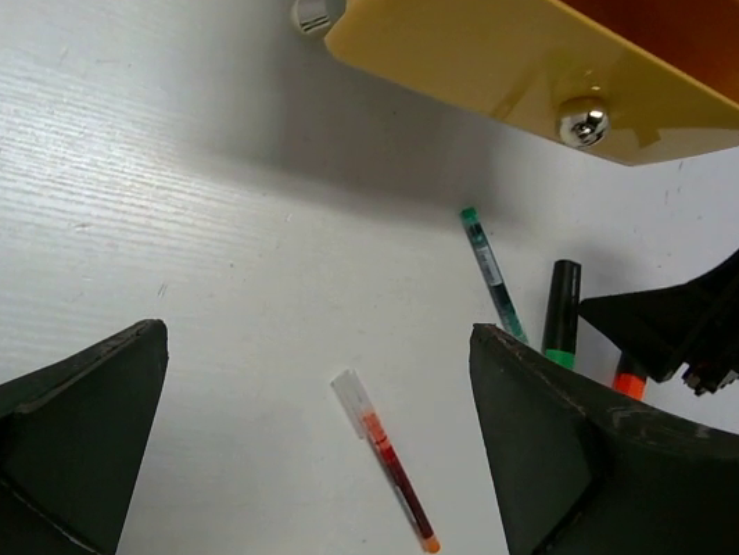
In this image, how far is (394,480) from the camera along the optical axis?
1.145 ft

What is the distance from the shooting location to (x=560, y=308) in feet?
1.424

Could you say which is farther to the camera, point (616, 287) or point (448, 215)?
point (616, 287)

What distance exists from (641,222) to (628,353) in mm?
178

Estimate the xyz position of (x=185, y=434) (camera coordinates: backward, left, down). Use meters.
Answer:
(-0.279, 0.096, 0.082)

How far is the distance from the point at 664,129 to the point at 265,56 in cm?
21.3

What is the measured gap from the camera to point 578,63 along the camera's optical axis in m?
0.211

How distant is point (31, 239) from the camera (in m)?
0.240

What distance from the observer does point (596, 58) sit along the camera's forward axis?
208mm

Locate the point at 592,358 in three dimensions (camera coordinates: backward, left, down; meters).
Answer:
(-0.473, -0.189, 0.069)

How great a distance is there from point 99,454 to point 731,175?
69.8cm

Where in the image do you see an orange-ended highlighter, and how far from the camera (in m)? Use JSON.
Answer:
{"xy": [626, 376], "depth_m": 0.485}

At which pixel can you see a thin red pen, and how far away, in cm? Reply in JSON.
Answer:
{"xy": [390, 462], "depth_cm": 34.5}

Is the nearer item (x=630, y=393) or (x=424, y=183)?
(x=424, y=183)

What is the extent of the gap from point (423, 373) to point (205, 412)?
149 mm

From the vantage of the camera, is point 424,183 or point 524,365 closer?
point 524,365

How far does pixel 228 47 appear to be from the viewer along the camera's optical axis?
11.62 inches

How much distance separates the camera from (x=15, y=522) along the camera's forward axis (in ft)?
0.256

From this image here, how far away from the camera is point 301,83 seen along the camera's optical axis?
1.052ft
